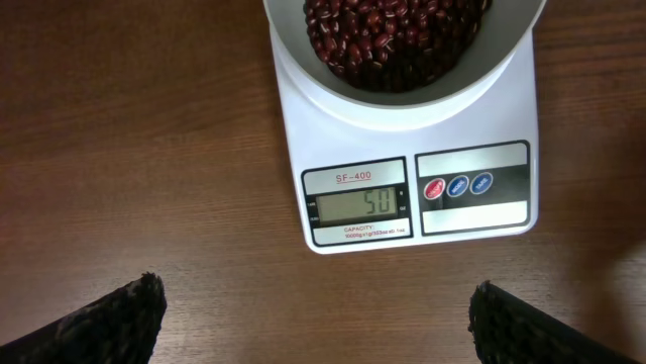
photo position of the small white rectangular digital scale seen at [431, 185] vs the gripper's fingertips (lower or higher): higher
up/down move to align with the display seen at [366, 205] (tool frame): down: 3.8 centimeters
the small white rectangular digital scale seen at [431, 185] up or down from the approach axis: down
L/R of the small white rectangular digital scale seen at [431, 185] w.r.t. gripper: right
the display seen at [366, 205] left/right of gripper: right
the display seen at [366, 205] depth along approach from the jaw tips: 11.8 centimeters
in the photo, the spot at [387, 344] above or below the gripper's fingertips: below
